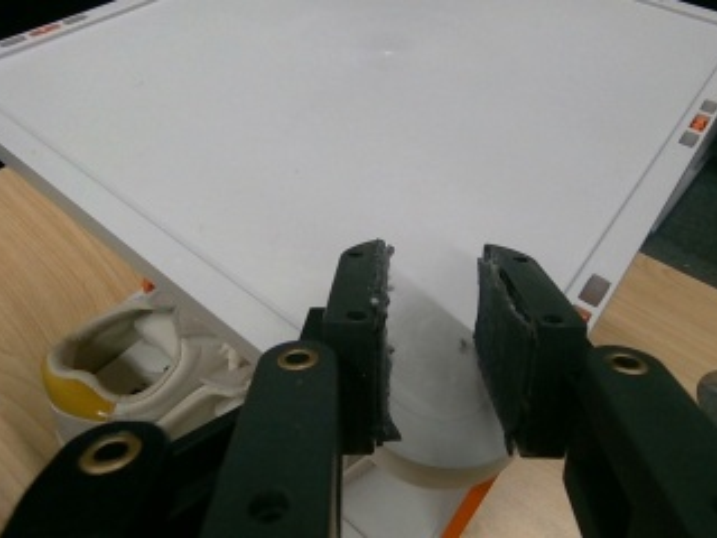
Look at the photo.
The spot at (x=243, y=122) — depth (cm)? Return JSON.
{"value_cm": 17.1}

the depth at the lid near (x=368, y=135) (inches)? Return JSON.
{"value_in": 6.5}

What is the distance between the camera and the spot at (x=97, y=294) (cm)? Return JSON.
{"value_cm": 33.7}

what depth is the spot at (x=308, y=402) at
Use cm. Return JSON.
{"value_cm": 6.1}

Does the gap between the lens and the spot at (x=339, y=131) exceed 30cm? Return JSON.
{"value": false}

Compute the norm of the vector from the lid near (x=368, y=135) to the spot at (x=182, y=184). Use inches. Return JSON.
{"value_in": 2.4}

